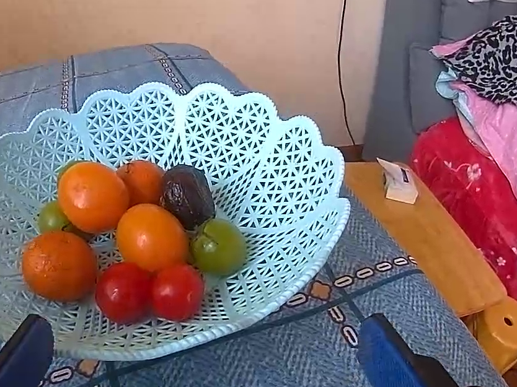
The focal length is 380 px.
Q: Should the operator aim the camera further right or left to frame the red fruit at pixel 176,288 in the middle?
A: Left
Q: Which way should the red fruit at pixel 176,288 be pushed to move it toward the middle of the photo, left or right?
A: Right
